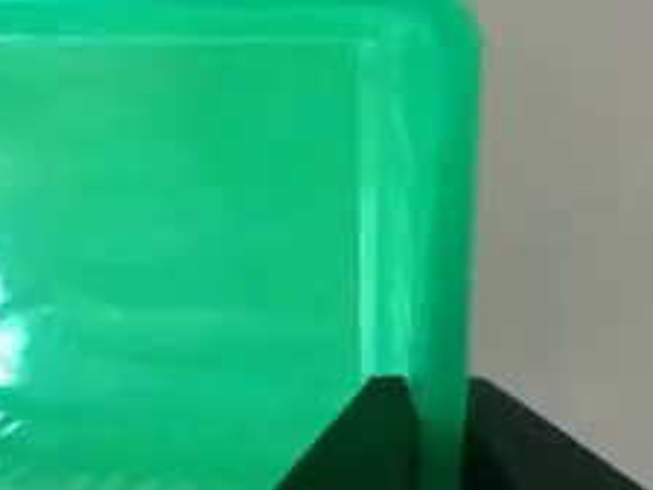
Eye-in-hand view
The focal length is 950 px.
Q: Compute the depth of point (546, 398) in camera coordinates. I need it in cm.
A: 20.9
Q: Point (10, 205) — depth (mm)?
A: 187
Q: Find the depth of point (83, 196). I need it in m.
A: 0.186
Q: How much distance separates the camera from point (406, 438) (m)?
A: 0.087
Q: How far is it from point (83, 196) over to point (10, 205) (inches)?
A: 0.6
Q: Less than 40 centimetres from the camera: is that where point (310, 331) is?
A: yes
